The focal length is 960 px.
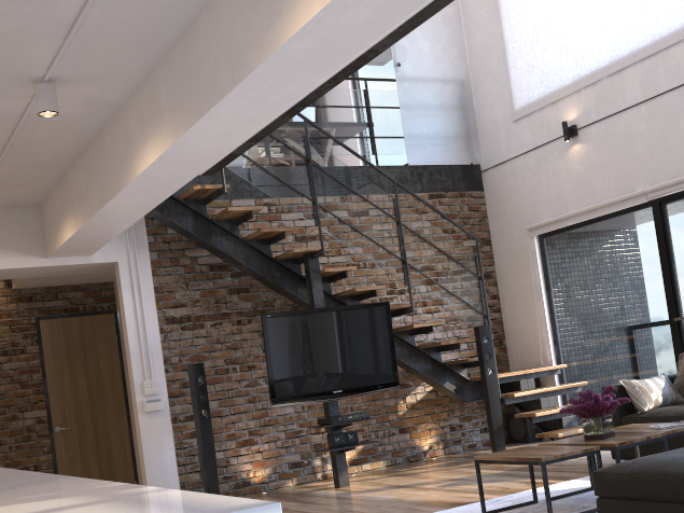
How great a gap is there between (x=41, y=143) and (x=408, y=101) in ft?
14.7

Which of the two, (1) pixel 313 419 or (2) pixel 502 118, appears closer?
(1) pixel 313 419

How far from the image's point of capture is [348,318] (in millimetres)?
8061

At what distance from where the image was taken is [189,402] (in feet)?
27.2

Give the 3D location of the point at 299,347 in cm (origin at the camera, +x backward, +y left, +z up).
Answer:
(-782, 34, -75)

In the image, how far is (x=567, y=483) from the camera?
6249 millimetres

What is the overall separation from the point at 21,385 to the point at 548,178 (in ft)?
18.0

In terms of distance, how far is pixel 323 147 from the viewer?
946cm

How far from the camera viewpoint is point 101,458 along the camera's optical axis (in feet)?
31.4

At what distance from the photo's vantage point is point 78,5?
4267mm

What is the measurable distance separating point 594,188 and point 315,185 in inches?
102

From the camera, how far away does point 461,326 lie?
9733 mm

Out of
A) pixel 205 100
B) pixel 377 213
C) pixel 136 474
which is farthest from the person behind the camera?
pixel 136 474

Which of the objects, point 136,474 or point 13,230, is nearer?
point 13,230

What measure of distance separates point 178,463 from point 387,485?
1.85 meters

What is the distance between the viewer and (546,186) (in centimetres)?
926

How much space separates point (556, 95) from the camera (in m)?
9.06

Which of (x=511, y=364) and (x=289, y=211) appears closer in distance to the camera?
(x=289, y=211)

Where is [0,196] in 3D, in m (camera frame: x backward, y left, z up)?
(-7.55, 2.63, 0.45)

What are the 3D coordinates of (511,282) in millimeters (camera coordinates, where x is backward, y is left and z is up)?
(-9826, -1750, -273)

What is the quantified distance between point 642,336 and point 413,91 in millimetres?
3438

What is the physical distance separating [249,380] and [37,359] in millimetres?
2344

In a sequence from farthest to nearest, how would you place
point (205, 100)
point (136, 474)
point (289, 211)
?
point (136, 474) > point (289, 211) > point (205, 100)
